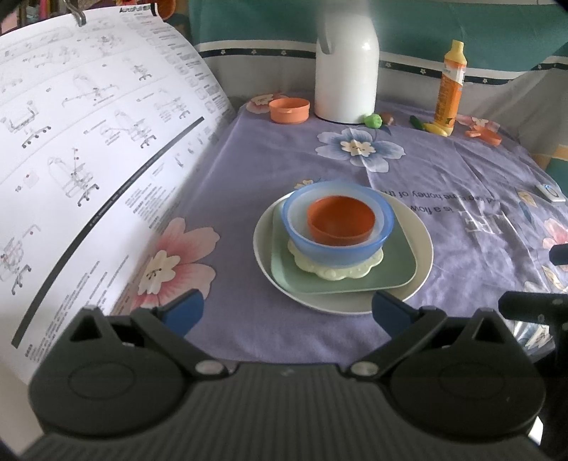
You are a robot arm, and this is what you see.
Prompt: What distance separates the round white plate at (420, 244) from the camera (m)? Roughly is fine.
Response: About 0.25 meters.

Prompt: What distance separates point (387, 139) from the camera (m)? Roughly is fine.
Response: About 0.49 meters.

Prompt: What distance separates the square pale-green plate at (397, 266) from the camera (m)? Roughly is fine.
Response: About 0.24 meters.

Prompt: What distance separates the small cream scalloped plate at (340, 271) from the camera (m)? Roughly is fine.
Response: About 0.23 meters.

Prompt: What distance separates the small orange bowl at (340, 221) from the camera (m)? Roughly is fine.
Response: About 0.26 meters.

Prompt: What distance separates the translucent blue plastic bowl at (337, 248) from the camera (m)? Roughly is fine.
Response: About 0.21 meters.

